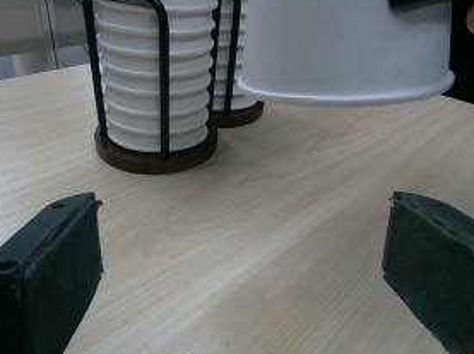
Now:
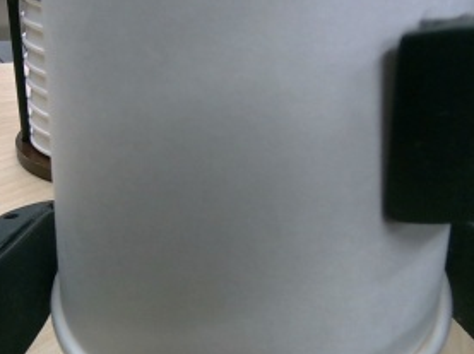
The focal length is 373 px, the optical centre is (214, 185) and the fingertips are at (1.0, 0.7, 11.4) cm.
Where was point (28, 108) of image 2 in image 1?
[104, 104]
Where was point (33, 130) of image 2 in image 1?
[109, 125]
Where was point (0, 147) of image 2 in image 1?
[82, 142]
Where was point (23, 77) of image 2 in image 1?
[98, 75]
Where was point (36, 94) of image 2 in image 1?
[112, 90]
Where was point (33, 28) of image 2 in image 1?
[106, 28]
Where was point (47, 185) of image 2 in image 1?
[125, 175]
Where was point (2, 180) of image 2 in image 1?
[86, 172]
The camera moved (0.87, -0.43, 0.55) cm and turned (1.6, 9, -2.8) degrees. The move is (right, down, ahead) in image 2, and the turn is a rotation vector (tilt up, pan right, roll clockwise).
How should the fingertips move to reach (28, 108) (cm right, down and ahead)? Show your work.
Match in image 1: (104, 104)
Lens distortion: small, but there's too little parallax to triangulate reliably
Estimated depth: about 27.2 cm
Right of the camera = (x - centre x) * depth / focal length = (28 - 214) * 27.2 / 373 = -13.6 cm
Down from the camera = (y - centre y) * depth / focal length = (108 - 185) * 27.2 / 373 = -5.6 cm
Offset = (right, down, depth) - fingertips = (-13.6, -5.6, 27.2) - (1.0, 0.7, 11.4) = (-14.6, -6.3, 15.8) cm
Between the fingers? no
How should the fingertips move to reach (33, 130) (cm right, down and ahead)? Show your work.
Match in image 1: (109, 125)
Lens distortion: small, but there's too little parallax to triangulate reliably
Estimated depth: about 27.4 cm
Right of the camera = (x - centre x) * depth / focal length = (33 - 214) * 27.4 / 373 = -13.3 cm
Down from the camera = (y - centre y) * depth / focal length = (130 - 185) * 27.4 / 373 = -4.0 cm
Offset = (right, down, depth) - fingertips = (-13.3, -4.0, 27.4) - (1.0, 0.7, 11.4) = (-14.3, -4.7, 16.0) cm
Between the fingers? no
